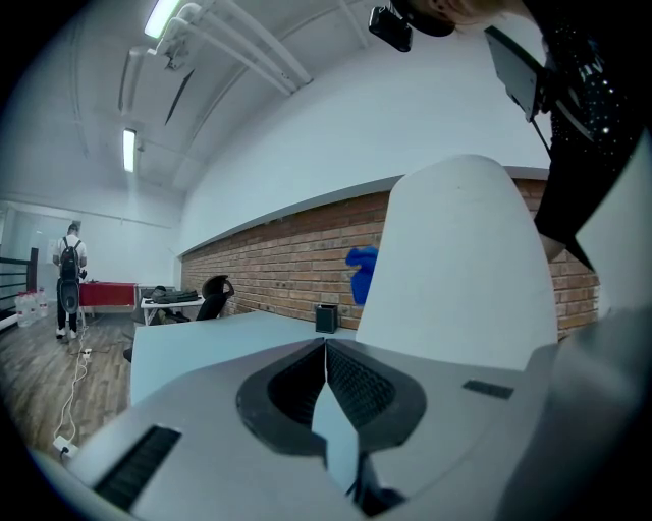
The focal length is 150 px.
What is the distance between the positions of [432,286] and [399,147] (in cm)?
74.4

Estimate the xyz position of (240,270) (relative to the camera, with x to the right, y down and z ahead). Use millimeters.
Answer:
(-782, 80, 1332)

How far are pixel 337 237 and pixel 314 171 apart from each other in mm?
396

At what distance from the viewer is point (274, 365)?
68 millimetres

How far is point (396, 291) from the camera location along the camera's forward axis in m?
0.111

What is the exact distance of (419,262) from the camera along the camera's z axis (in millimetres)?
101

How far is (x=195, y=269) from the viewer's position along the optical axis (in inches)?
88.41

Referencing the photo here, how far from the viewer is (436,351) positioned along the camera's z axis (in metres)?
0.074

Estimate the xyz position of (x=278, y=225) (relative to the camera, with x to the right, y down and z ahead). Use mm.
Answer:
(-340, -268, 1092)

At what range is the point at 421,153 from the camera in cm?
50.0

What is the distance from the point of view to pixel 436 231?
0.310ft

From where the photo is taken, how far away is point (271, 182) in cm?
97.3

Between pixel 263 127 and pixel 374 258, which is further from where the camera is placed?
pixel 263 127

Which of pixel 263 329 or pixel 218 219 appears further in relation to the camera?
pixel 218 219

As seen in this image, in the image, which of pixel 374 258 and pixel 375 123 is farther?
pixel 375 123

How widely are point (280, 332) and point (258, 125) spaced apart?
1945mm

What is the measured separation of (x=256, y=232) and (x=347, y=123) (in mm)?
1049

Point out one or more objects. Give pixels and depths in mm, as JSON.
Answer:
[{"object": "lamp shade", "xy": [459, 265], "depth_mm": 78}, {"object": "cloth", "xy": [363, 273], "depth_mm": 285}]
